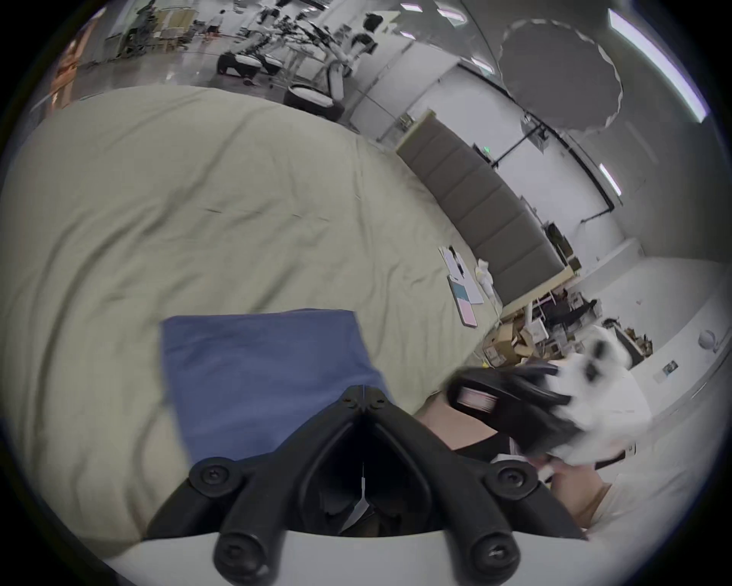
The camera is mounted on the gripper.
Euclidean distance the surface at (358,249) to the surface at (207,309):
29.1 cm.
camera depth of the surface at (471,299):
64.9 cm.
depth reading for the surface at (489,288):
80.7 cm.
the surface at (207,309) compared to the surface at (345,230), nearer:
The surface at (207,309).
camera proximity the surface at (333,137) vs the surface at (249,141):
The surface at (249,141).
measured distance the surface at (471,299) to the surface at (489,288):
23.7 cm.
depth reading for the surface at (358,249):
41.5 cm.
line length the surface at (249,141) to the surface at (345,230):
33.7 cm.
